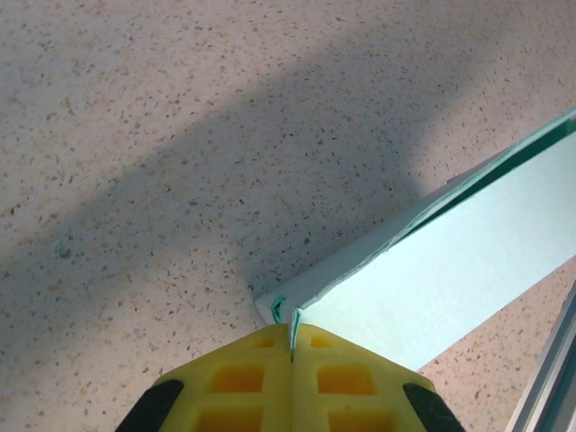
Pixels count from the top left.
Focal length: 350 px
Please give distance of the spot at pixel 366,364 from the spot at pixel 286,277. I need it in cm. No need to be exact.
around 15 centimetres
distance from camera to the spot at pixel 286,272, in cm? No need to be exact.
around 22 centimetres
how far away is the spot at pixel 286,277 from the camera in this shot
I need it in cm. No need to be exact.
around 22 centimetres
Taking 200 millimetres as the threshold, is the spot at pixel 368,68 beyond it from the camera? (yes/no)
yes
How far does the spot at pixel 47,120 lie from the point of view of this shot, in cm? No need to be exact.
around 20 centimetres
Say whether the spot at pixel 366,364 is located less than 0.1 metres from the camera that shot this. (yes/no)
yes
